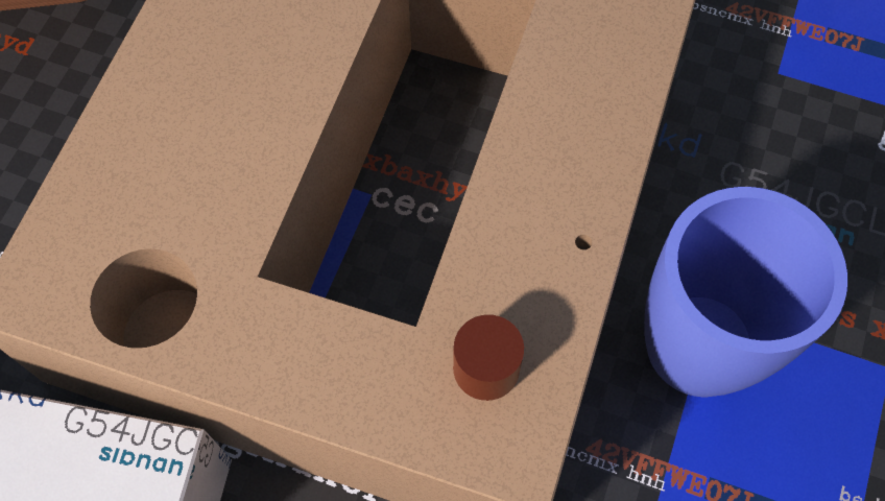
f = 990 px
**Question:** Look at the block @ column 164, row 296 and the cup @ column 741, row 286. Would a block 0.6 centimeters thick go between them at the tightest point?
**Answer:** Yes

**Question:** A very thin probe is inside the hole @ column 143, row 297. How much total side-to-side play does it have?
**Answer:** 3.0 centimeters

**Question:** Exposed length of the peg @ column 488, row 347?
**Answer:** 1.7 centimeters

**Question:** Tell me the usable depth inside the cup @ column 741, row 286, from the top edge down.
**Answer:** 6.1 centimeters

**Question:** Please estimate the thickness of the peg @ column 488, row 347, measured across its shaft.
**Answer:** 1.8 centimeters

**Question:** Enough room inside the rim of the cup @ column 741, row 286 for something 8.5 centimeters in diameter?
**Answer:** No

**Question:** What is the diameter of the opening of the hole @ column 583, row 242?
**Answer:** 0.5 centimeters

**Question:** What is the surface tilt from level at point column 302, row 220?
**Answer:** 90 deg

